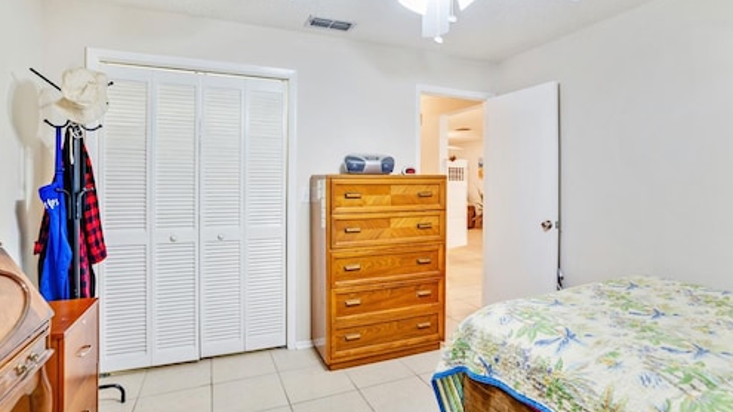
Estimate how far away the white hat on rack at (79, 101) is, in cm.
218.8
